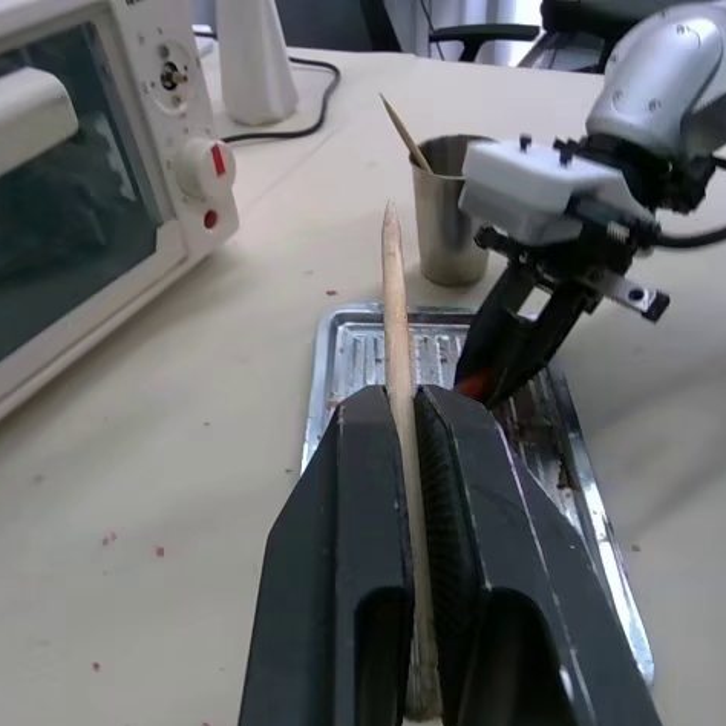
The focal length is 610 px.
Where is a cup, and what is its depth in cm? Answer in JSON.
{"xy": [454, 261], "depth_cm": 39.7}
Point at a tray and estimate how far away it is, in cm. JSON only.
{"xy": [538, 420], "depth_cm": 31.5}
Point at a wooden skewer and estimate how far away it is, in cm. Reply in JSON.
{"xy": [423, 705], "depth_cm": 7.0}
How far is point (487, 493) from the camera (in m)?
0.068
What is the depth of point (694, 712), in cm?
22.2
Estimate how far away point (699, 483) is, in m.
0.291
